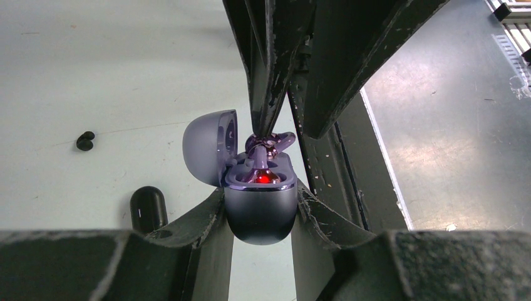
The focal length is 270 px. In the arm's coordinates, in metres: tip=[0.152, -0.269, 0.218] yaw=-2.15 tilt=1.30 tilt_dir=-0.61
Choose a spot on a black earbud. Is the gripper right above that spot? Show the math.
Black earbud: at (83, 143)
Where the gripper would land: (264, 185)
Error right in the image ≈ -0.218 m
Error up in the image ≈ 0.108 m
Image right, in the arm's axes = (cos(yaw), sin(yaw)) = (cos(-2.15), sin(-2.15)) = (-0.547, -0.837)
Image up, in the arm's axes = (-sin(yaw), cos(yaw)) = (0.837, -0.547)
Move = error right · image right + error up · image up = -0.218 · (-0.547, -0.837) + 0.108 · (0.837, -0.547) = (0.210, 0.123) m
New position = tip + move = (0.152, -0.269) + (0.210, 0.123) = (0.362, -0.146) m
Length of the move = √(0.210² + 0.123²) = 0.243 m
Lined up (within 0.02 m)? 0.243 ≥ 0.02, so no
